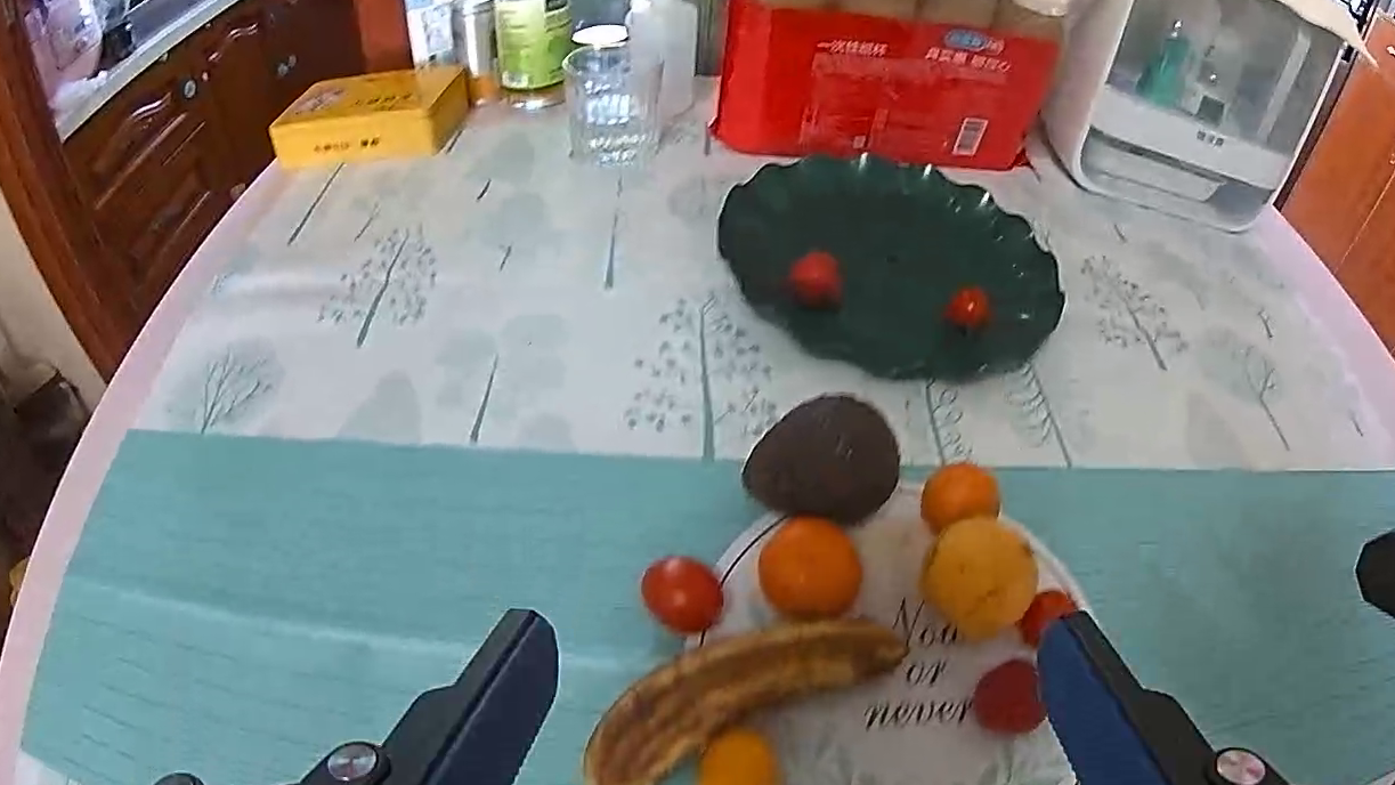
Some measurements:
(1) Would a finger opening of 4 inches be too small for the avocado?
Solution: no
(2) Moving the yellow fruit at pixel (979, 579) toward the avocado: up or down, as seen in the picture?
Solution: up
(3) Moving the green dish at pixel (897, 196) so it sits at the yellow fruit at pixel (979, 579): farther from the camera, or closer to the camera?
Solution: closer
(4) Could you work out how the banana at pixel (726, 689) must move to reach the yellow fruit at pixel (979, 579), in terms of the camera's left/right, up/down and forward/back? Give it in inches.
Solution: right: 4.1, then up: 1.4, then forward: 1.1
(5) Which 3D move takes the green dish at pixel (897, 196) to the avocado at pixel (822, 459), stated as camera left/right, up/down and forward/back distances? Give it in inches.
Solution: left: 2.8, then down: 7.8, then back: 8.5
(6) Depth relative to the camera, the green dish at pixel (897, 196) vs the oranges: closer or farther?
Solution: farther
